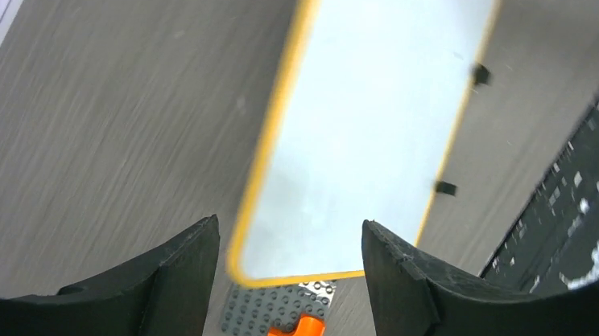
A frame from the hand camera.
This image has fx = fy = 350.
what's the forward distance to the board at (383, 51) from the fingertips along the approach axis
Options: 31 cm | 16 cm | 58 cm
16 cm

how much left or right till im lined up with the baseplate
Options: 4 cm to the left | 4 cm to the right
4 cm to the left

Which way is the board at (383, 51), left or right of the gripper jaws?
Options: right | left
right

